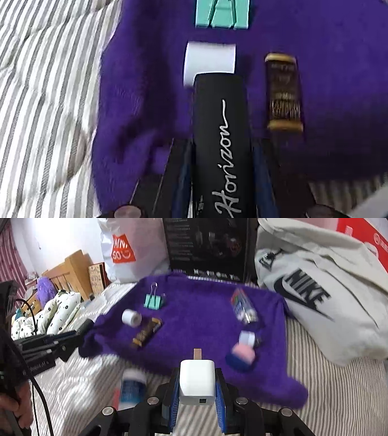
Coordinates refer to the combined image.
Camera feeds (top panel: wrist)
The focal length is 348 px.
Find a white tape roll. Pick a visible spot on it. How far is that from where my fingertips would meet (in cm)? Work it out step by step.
Where the fingertips would meet: pixel (221, 150), depth ~ 13.1 cm
White tape roll: pixel (210, 60), depth ~ 21.4 cm
Ahead = object depth - fingertip depth = 21.4 - 13.1 = 8.3 cm
Right of the fingertips ~ -0.6 cm
Down from the fingertips ~ -3.5 cm
Distance = sqrt(ahead**2 + right**2 + down**2) = sqrt(8.3**2 + (-0.6)**2 + (-3.5)**2) = 9.0 cm
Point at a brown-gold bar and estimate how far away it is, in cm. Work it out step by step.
Location: (283, 92)
Opposite edges: (266, 94), (300, 93)
Apparent size = sqrt((300 - 266)**2 + (94 - 93)**2) = 34 px
True size ~ 2.3 cm
Distance from the camera = focal length * true size / apparent size = 348 * 2.3 / 34 = 23.5 cm
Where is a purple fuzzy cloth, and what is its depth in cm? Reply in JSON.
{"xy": [339, 28], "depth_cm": 28.5}
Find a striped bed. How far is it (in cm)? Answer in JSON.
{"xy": [1, 97], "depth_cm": 21.3}
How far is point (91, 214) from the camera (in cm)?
17.1
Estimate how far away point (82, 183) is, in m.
0.183
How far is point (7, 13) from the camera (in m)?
0.266
